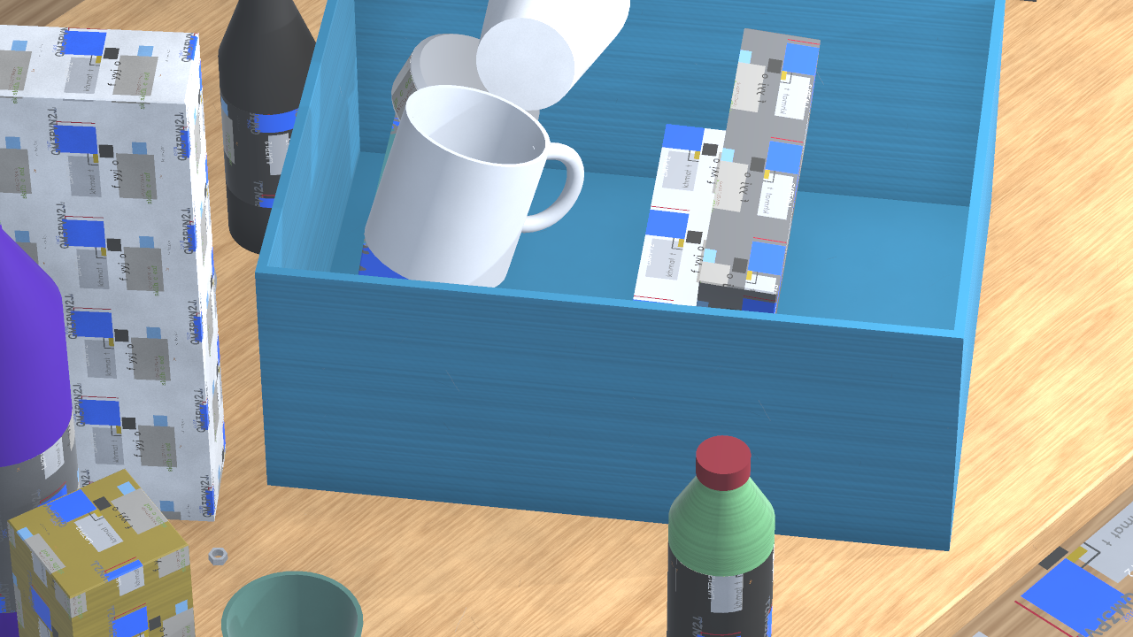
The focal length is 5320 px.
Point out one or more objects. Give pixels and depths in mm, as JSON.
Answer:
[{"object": "nut", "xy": [215, 553], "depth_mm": 3070}, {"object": "box", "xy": [759, 172], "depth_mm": 3043}]

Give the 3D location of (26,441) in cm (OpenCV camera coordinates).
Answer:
(-29.4, 6.7, 290.0)

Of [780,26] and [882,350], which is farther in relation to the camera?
[780,26]

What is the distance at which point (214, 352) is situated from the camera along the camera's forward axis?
3.054 metres

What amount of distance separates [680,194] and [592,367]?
20.2cm

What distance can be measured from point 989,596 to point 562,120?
42.8 centimetres

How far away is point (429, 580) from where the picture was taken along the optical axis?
3.057 metres

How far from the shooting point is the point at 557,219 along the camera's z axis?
310.6cm

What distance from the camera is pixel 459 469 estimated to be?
3082 mm

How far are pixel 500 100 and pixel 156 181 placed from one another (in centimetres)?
25.9

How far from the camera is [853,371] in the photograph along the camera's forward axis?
9.792 feet

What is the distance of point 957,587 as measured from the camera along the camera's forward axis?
305.2cm

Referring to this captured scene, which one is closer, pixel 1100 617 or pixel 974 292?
pixel 974 292

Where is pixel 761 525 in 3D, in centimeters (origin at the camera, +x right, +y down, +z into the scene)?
(10.7, 11.3, 292.0)

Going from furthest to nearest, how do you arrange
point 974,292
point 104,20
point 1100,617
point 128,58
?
point 1100,617
point 104,20
point 974,292
point 128,58

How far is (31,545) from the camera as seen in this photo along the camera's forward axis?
2.896 meters

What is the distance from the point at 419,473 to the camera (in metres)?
3.089

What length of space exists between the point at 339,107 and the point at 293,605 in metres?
0.383
